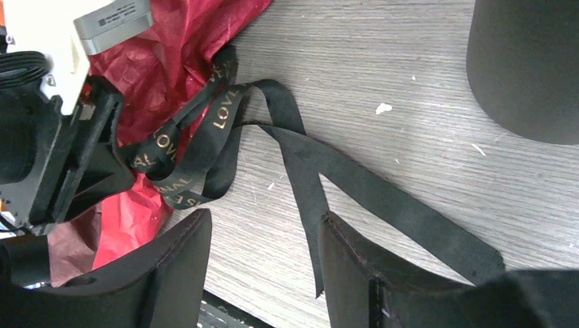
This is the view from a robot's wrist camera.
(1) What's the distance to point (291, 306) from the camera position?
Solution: 0.280 meters
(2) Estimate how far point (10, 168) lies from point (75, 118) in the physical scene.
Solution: 0.041 meters
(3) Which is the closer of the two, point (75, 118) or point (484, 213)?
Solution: point (75, 118)
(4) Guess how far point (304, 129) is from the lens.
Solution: 0.275 meters
